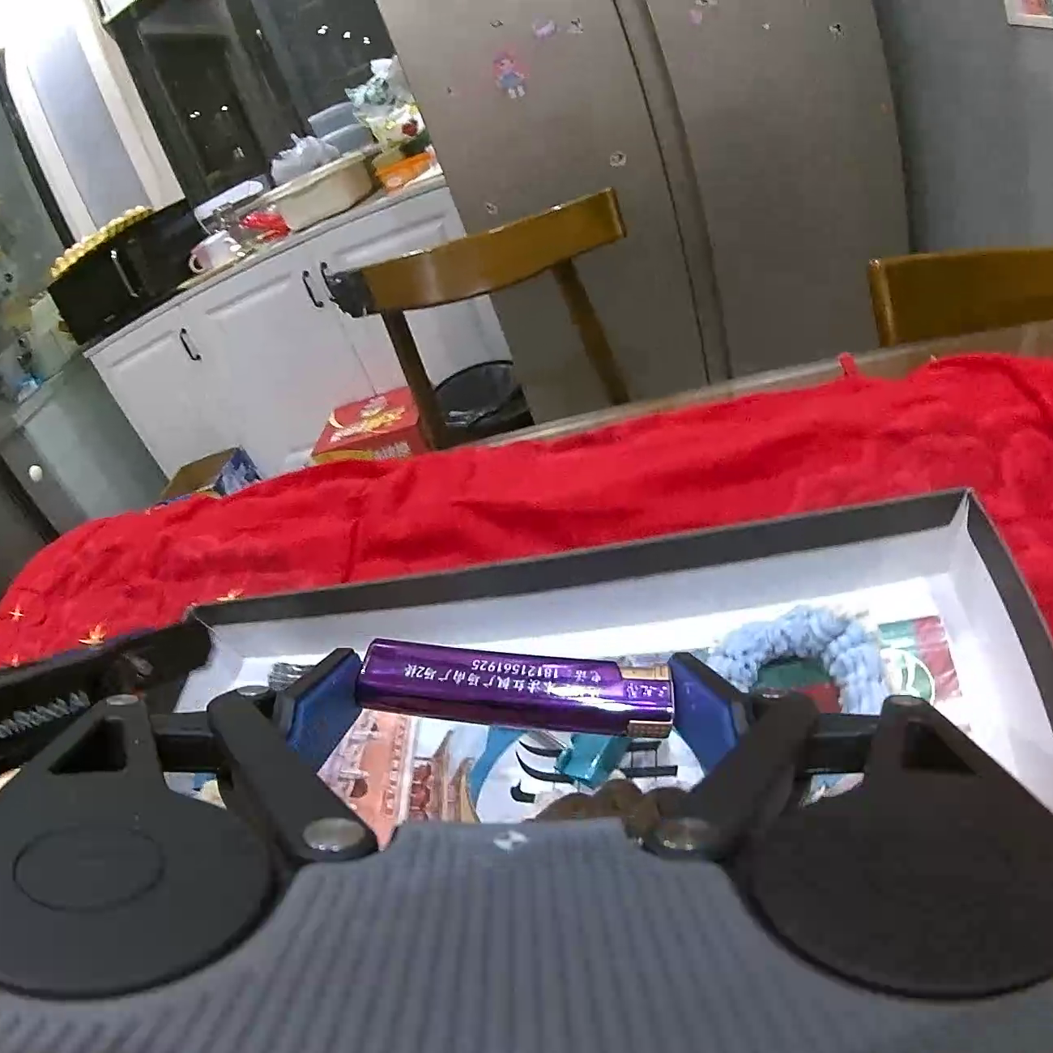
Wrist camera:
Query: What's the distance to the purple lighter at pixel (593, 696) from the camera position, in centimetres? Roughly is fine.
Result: 13 centimetres.
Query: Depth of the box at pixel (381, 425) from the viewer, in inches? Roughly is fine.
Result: 61 inches.
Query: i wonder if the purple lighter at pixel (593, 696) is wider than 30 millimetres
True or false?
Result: False.
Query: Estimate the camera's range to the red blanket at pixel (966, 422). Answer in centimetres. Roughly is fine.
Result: 22 centimetres.
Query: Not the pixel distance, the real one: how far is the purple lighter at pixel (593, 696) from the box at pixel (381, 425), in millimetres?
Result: 1503 millimetres.
